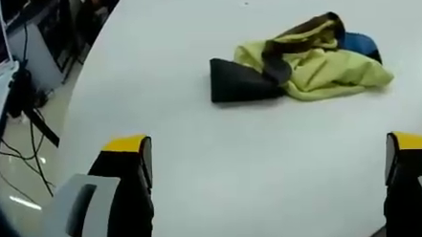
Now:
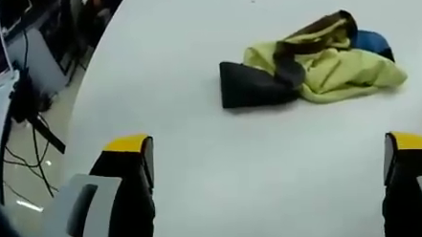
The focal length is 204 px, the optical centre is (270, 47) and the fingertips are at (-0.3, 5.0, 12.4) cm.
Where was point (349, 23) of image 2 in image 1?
[337, 24]
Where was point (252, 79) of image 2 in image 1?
[241, 77]
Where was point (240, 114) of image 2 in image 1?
[228, 109]
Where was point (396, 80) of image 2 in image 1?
[382, 80]
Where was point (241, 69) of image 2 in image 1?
[231, 66]
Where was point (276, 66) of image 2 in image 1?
[264, 64]
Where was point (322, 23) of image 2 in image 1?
[310, 24]
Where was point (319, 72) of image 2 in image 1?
[305, 70]
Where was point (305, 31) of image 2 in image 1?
[294, 31]
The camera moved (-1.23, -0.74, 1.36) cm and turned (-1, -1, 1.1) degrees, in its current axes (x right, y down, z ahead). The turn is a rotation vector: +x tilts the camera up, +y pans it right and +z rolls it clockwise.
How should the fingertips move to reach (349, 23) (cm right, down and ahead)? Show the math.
In image 1: (337, 24)
Lens distortion: small
Corrected for the turn = (337, 24) rotated by (1, 1, -1.1) degrees = (341, 19)
Shift in x = 341 − 349 = -8 px, too small to triangulate
Estimated depth ≈ 33.5 cm
Right of the camera ≈ 13.8 cm
Down from the camera ≈ -4.2 cm
From the fingertips = (right, down, depth) − fingertips = (13.8, -4.2, 33.5) − (-0.3, 5.0, 12.4) = (14.1, -9.2, 21.1) cm
Between the fingers? no
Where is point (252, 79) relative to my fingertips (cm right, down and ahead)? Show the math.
In image 1: (241, 77)
Lens distortion: small
Corrected for the turn = (241, 77) rotated by (1, 1, -1.1) degrees = (245, 74)
Shift in x = 245 − 252 = -7 px, too small to triangulate
Estimated depth ≈ 28.1 cm
Right of the camera ≈ -2.6 cm
Down from the camera ≈ 4.5 cm
From the fingertips = (right, down, depth) − fingertips = (-2.6, 4.5, 28.1) − (-0.3, 5.0, 12.4) = (-2.3, -0.5, 15.7) cm
Between the fingers? no
